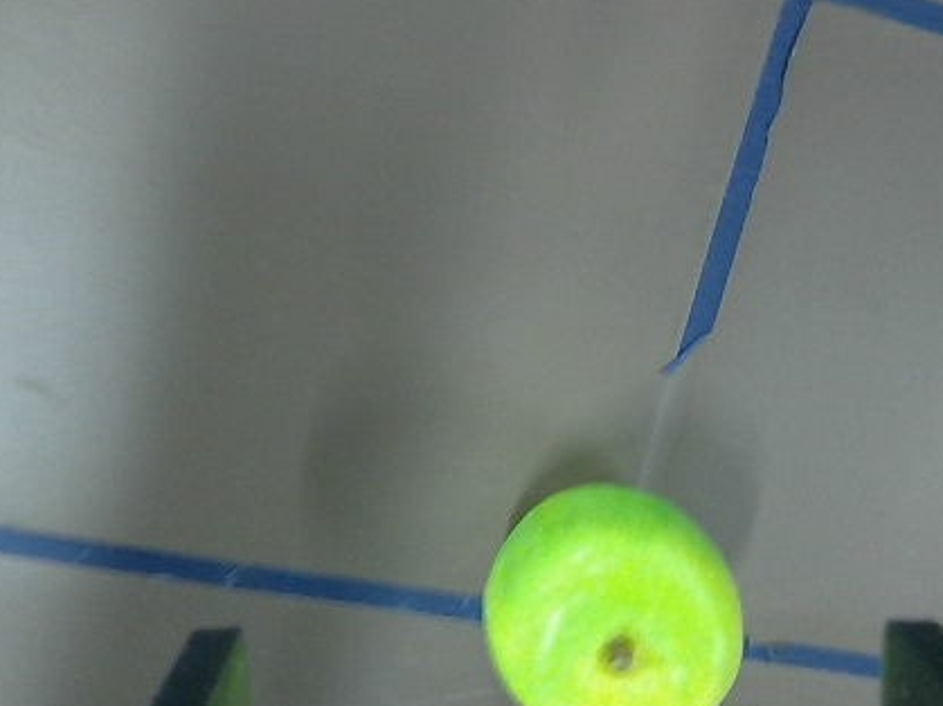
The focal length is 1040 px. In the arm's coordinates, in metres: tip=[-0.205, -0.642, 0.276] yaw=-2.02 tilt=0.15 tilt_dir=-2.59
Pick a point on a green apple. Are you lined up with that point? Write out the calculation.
Green apple: pixel (613, 599)
Going straight down, the gripper lands at: (441, 328)
Error right in the picture ≈ 0.046 m
Error up in the picture ≈ -0.075 m
Picture right, in the arm's axes = (cos(yaw), sin(yaw)) = (cos(-2.02), sin(-2.02)) = (-0.434, -0.901)
Picture up, in the arm's axes = (-sin(yaw), cos(yaw)) = (0.901, -0.434)
Move = error right × picture right + error up × picture up = 0.046 × (-0.434, -0.901) + (-0.075) × (0.901, -0.434) = (-0.088, -0.009) m
Target = tip + move = (-0.205, -0.642) + (-0.088, -0.009) = (-0.293, -0.651) m
Distance to move = √((-0.088)² + (-0.009)²) = 0.088 m
Lined up (within 0.02 m)? 0.088 ≥ 0.02, so no
